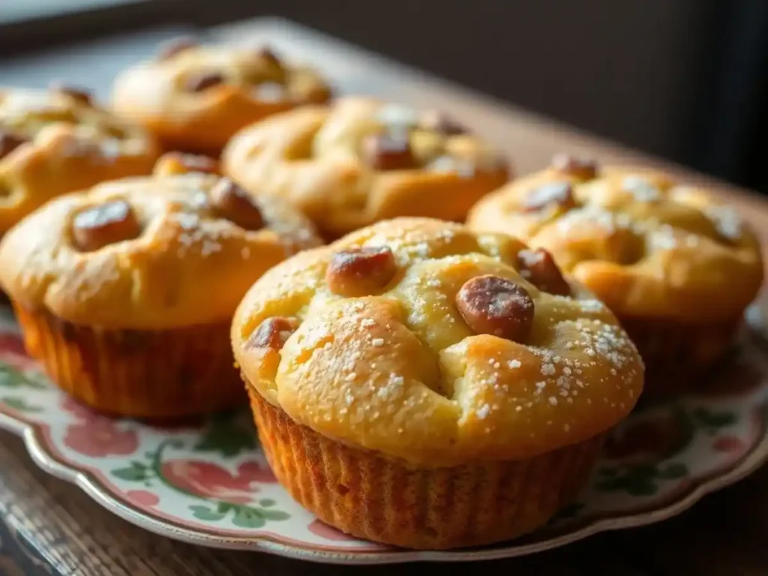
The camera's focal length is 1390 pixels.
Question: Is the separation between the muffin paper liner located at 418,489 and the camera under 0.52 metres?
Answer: yes

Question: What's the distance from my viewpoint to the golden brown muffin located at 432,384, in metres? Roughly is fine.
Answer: 0.26 metres

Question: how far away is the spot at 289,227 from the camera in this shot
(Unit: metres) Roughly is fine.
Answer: 0.33 metres

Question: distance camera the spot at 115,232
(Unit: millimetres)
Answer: 310 millimetres

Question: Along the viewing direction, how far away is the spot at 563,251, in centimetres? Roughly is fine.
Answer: 32 centimetres

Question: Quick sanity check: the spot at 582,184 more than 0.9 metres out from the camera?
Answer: no

